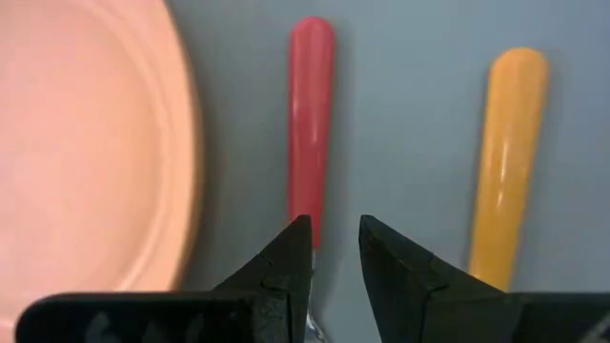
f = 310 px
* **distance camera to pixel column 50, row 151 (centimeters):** 17.7
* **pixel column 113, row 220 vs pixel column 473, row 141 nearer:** pixel column 473, row 141
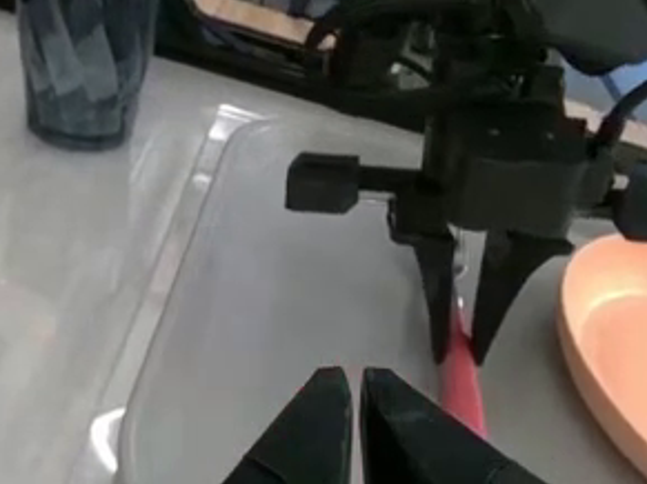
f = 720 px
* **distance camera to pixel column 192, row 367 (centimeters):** 32.6
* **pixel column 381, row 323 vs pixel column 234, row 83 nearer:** pixel column 381, row 323
